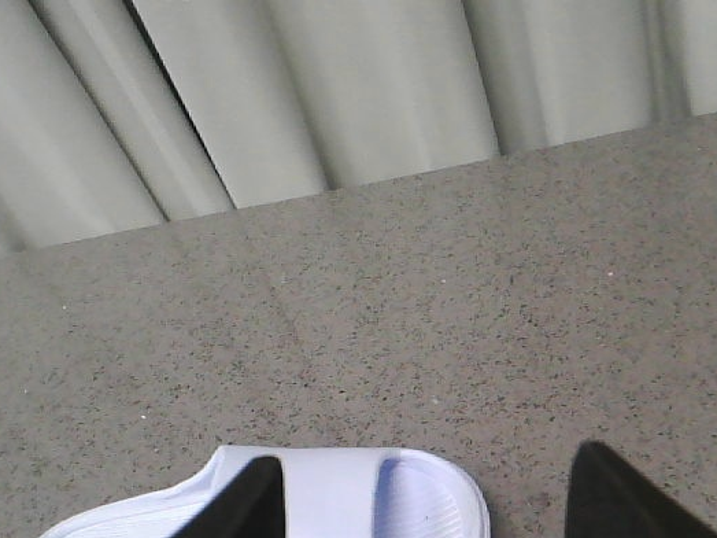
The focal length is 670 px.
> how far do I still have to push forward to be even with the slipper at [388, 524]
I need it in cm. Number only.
16.2
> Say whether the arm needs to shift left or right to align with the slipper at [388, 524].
left
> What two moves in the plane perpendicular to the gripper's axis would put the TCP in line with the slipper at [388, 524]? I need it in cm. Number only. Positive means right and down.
(-1.7, 13.2)
